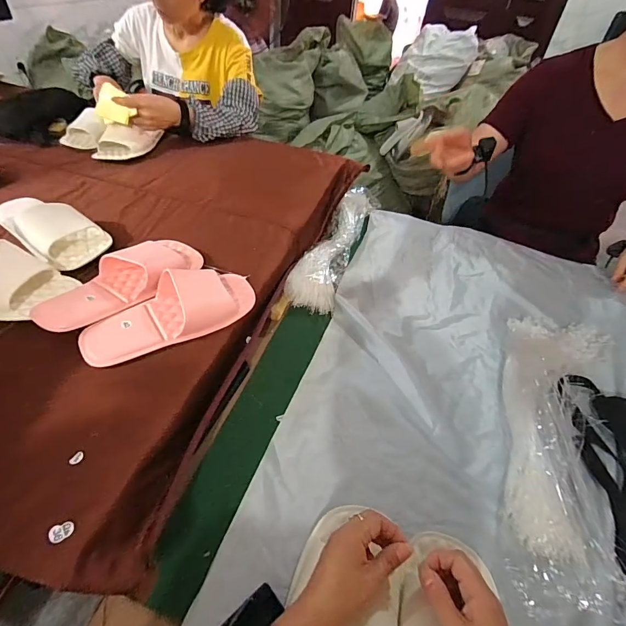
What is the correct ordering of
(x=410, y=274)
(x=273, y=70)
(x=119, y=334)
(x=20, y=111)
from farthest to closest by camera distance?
(x=273, y=70) > (x=20, y=111) > (x=410, y=274) > (x=119, y=334)

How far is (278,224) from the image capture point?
29.56 inches

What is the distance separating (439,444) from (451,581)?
20.1cm

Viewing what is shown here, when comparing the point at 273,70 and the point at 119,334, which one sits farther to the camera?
the point at 273,70

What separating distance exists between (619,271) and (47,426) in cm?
111.8

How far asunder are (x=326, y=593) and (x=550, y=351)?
519 mm

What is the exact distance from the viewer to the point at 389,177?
7.218 feet

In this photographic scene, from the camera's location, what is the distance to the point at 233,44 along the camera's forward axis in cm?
105.9

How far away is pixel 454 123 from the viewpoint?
1975 millimetres

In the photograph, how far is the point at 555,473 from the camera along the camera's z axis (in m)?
0.48

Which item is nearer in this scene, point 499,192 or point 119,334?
point 119,334

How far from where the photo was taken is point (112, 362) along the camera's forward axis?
0.47 m

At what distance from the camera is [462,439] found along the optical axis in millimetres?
562

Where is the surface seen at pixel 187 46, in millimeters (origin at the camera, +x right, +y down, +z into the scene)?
(-362, -770, 1091)

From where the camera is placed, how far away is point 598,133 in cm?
89.9

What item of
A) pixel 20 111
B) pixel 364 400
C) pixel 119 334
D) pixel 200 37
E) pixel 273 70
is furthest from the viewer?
pixel 273 70

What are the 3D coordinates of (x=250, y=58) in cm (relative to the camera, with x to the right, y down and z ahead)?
(-17.9, -72.6, 107.7)

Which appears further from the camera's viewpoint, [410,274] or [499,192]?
[499,192]

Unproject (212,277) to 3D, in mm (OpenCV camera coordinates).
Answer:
(-145, -52, 547)

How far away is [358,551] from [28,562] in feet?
0.97

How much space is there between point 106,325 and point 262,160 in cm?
57.9

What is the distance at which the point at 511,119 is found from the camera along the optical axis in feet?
3.42

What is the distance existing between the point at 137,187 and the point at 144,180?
0.04 m
